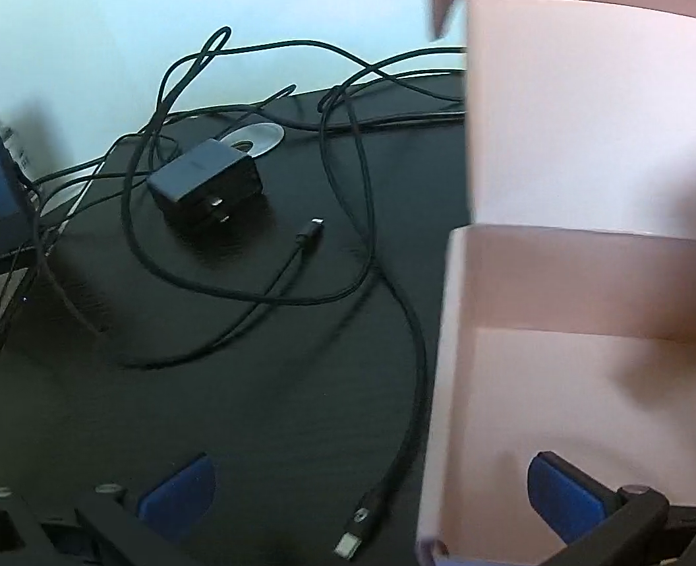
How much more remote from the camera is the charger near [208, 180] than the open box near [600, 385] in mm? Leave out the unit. 111
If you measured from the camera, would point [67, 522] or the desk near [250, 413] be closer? point [67, 522]
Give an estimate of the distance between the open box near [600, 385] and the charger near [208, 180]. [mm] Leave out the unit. 241
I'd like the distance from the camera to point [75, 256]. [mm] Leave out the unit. 331
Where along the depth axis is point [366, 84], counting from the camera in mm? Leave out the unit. 423
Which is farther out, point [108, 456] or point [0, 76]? point [0, 76]
